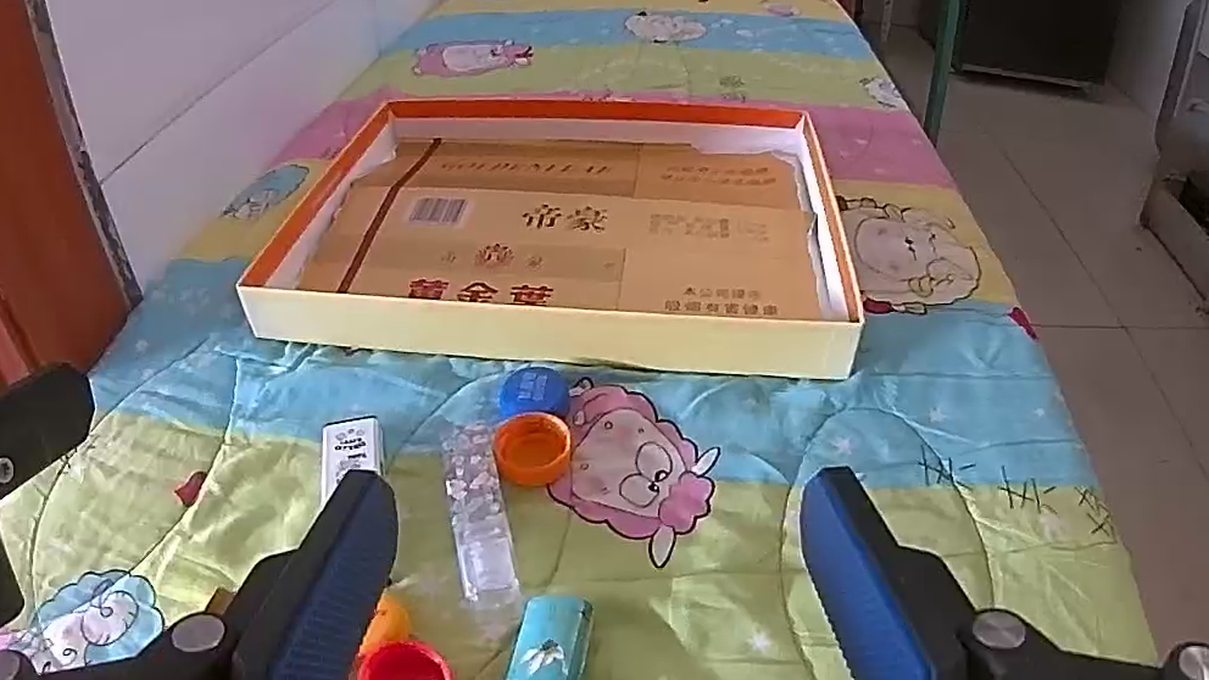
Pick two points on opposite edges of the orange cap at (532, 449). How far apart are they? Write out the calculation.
Real size ≈ 3.2 cm
Opposite edges: (492, 449), (570, 449)
Apparent size = 570 − 492 = 78 px
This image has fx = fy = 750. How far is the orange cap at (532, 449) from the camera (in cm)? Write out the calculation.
Distance = focal length × real size ÷ apparent size = 750 × 3.2 ÷ 78 = 30.8 cm
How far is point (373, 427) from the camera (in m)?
0.30
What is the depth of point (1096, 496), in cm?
26.6
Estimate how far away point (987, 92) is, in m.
1.98
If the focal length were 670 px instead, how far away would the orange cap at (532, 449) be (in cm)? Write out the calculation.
Distance = focal length × real size ÷ apparent size = 670 × 3.2 ÷ 78 = 27.5 cm
